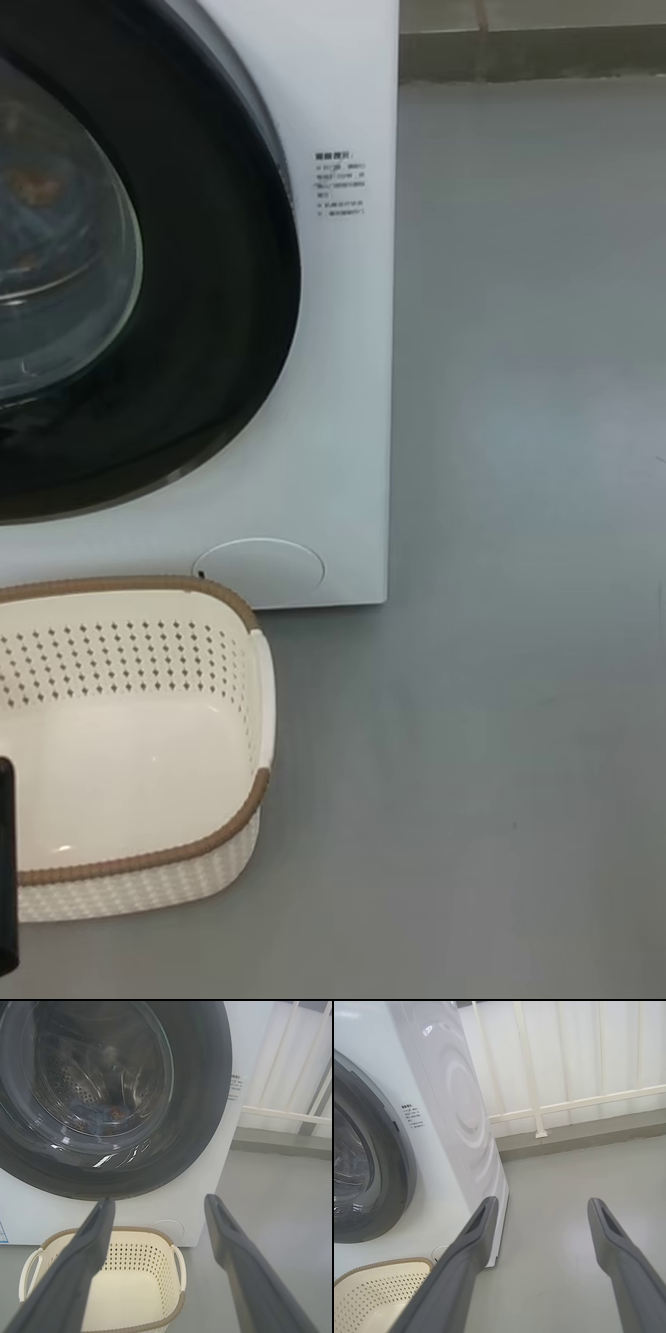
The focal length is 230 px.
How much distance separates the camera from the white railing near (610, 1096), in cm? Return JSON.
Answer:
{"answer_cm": 112.1}
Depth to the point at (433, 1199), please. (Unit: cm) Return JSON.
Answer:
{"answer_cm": 54.6}
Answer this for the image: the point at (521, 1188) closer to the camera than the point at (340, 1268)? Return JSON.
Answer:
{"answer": false}
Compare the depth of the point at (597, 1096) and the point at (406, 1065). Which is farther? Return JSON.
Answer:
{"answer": "point at (597, 1096)"}
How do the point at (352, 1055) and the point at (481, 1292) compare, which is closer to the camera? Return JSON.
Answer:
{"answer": "point at (352, 1055)"}
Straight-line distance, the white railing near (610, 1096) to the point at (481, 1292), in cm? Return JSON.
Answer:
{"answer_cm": 108.0}
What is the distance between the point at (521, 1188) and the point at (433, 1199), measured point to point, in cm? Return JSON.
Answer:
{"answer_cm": 52.9}
